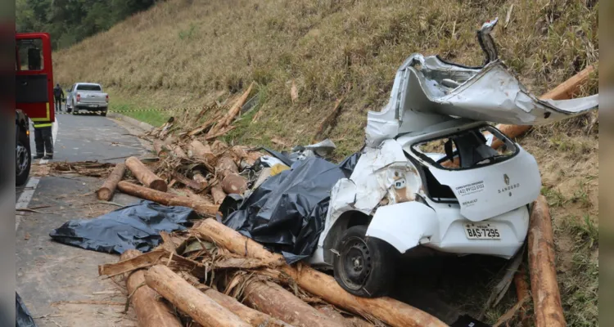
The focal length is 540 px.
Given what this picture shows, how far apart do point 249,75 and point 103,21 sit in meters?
49.8

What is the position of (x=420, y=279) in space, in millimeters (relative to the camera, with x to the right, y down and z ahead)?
(1181, 1207, 5648)

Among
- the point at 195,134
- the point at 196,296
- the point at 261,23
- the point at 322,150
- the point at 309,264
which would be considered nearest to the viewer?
the point at 196,296

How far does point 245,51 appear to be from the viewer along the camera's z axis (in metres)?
21.0

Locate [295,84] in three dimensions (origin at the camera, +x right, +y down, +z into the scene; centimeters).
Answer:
(-31, -223, 1532)

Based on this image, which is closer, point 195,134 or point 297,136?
point 297,136

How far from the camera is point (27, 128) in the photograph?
992 cm

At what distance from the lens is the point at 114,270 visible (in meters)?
5.93

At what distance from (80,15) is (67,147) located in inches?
2439

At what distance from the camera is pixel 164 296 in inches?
196

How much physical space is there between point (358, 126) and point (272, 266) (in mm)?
6243

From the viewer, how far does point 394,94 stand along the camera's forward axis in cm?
544

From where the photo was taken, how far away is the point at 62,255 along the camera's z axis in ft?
22.0

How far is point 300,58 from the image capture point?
16.3 metres

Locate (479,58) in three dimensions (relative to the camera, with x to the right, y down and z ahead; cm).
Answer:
(317, -193, 996)

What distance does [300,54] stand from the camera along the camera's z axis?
1645 centimetres

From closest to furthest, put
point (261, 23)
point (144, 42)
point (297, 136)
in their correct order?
point (297, 136) < point (261, 23) < point (144, 42)

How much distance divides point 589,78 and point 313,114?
7298mm

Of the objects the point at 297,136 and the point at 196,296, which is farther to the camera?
the point at 297,136

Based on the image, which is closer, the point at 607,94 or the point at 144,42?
the point at 607,94

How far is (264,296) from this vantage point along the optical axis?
5156mm

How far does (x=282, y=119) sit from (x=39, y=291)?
9.65 meters

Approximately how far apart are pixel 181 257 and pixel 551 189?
4436 mm
